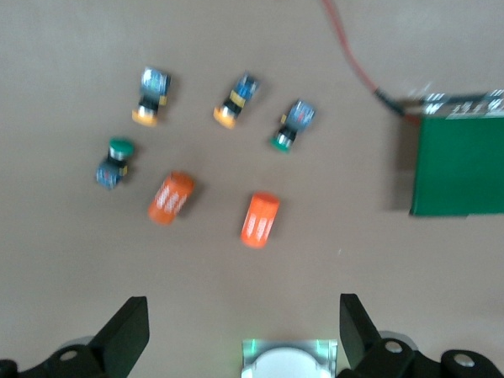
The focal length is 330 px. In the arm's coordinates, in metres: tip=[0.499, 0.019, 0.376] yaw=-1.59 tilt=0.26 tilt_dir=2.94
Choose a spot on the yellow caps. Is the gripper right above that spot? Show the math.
Yellow caps: pixel (151, 98)
Spot straight below the gripper: (271, 137)
Gap right in the image: about -0.178 m
Gap up in the image: about 0.068 m
Image right, in the arm's axes = (cos(yaw), sin(yaw)) = (cos(-1.59), sin(-1.59)) = (-0.019, -1.000)
Image up, in the arm's axes = (-sin(yaw), cos(yaw)) = (1.000, -0.019)
Move = gap right * image right + gap up * image up = -0.178 * (-0.019, -1.000) + 0.068 * (1.000, -0.019) = (0.071, 0.177) m
Goal = tip + move = (0.499, 0.019) + (0.071, 0.177) = (0.570, 0.196) m
Distance to move = sqrt(0.071^2 + 0.177^2) = 0.191 m
Lined up (within 0.02 m)? 0.191 >= 0.02, so no
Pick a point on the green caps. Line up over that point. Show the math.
Green caps: pixel (115, 162)
Spot straight below the gripper: (271, 137)
Gap right in the image: about -0.250 m
Gap up in the image: about -0.032 m
Image right, in the arm's axes = (cos(yaw), sin(yaw)) = (cos(-1.59), sin(-1.59)) = (-0.019, -1.000)
Image up, in the arm's axes = (-sin(yaw), cos(yaw)) = (1.000, -0.019)
Move = gap right * image right + gap up * image up = -0.250 * (-0.019, -1.000) + (-0.032) * (1.000, -0.019) = (-0.027, 0.251) m
Goal = tip + move = (0.499, 0.019) + (-0.027, 0.251) = (0.472, 0.270) m
Distance to move = sqrt((-0.027)^2 + 0.251^2) = 0.252 m
Lined up to begin with (within 0.02 m)? 0.252 >= 0.02, so no
